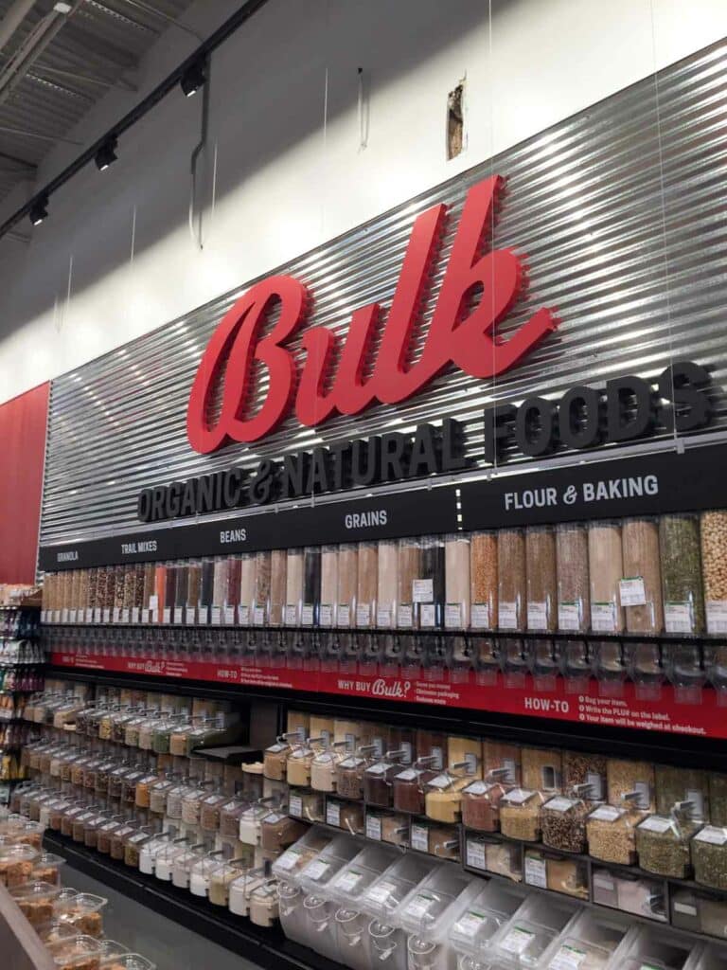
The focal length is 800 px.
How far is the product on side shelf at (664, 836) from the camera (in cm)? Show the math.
Edge pixels: (680, 802), (680, 879)
Real span ≈ 20.9 cm
Span in the image = 879 - 802 = 77 px
Depth = focal length × real span / span in the image = 800 × 20.9 / 77 = 217.1 cm
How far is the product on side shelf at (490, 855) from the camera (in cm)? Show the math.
Edge pixels: (464, 847), (522, 864)
Real span ≈ 19.7 cm
Span in the image = √((522 - 464)² + (864 - 847)²) = 60 px
Depth = focal length × real span / span in the image = 800 × 19.7 / 60 = 262.7 cm
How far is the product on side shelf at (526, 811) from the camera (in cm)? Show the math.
Edge pixels: (523, 788), (523, 842)
Real span ≈ 16.7 cm
Span in the image = 842 - 788 = 54 px
Depth = focal length × real span / span in the image = 800 × 16.7 / 54 = 247.4 cm
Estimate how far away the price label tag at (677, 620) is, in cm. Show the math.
Edge pixels: (679, 602), (679, 633)
Real span ≈ 8.6 cm
Span in the image = 633 - 602 = 31 px
Depth = focal length × real span / span in the image = 800 × 8.6 / 31 = 221.9 cm
